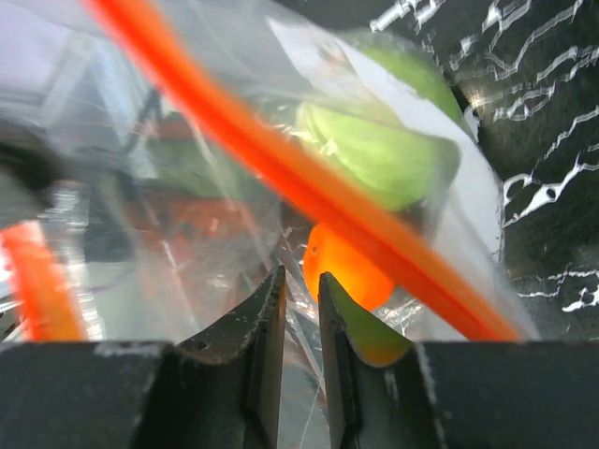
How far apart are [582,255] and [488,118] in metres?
0.102

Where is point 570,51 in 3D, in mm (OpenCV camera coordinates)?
(154, -102, 209)

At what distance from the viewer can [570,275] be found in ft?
0.734

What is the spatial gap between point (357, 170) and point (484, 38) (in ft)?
0.381

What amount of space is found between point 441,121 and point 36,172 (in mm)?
224

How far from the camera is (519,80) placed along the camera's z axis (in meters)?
0.224

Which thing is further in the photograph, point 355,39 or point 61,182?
point 355,39

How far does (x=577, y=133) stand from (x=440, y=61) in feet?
0.312

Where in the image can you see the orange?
[346,267]

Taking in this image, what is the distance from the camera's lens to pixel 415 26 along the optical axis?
253 mm

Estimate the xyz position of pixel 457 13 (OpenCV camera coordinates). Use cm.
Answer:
(10.1, -14.1, 23.8)

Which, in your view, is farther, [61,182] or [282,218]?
[282,218]

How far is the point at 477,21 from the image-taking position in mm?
232

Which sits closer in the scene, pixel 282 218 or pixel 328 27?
pixel 328 27

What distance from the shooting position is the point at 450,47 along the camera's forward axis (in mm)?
243

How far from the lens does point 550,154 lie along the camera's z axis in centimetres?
22.1

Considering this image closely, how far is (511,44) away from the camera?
22.4cm

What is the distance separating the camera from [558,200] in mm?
222
